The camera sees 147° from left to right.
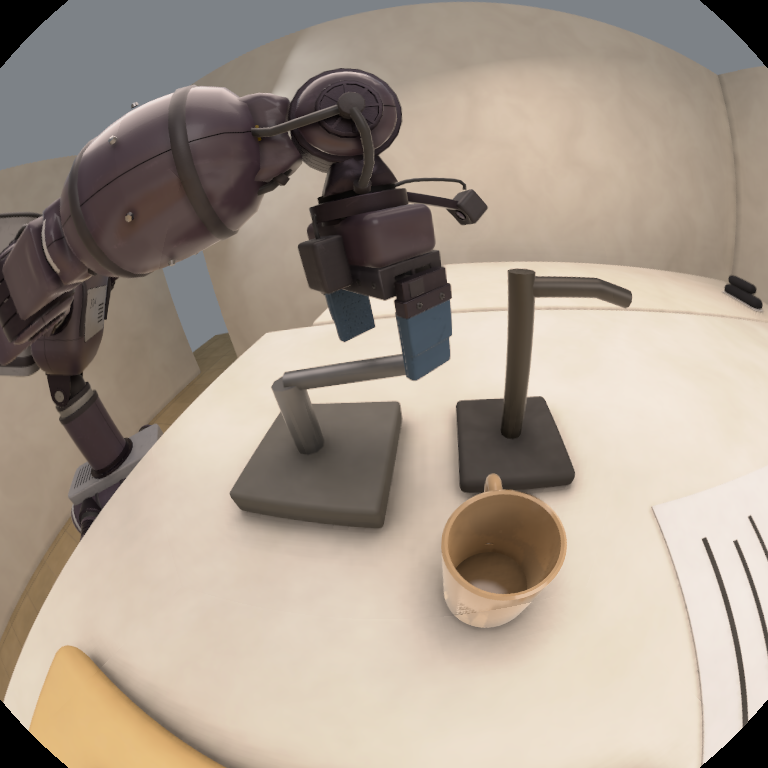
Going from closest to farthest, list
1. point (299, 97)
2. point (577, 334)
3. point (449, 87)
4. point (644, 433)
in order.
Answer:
point (299, 97) < point (644, 433) < point (577, 334) < point (449, 87)

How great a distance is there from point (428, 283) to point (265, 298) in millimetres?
2174

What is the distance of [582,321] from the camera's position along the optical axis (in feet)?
2.03

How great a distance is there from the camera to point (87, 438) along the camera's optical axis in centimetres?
55.2

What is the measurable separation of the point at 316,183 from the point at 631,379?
1.92m

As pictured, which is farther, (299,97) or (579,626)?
(579,626)

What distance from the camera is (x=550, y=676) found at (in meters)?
0.12

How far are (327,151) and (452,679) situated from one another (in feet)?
1.20

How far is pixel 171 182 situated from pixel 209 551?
347mm

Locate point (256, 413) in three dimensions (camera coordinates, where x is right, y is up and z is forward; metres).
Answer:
(-0.225, -0.052, 0.495)

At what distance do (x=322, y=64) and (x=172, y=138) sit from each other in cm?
215.0

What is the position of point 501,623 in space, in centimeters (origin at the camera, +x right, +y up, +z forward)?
(8.9, -18.1, 16.4)

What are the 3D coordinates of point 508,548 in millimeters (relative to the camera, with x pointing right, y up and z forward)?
(107, -141, 215)

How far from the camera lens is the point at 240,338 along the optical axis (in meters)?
2.29

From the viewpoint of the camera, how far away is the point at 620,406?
353 mm

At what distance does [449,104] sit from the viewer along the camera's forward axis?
46.48 inches

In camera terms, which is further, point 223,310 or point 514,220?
point 223,310

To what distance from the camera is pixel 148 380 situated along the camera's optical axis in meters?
2.03

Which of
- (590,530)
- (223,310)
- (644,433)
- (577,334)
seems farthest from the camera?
(223,310)

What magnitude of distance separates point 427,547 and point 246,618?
189 mm

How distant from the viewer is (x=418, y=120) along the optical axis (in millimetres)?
1271

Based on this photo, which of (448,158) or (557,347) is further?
(448,158)

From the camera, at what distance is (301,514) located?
0.930 feet
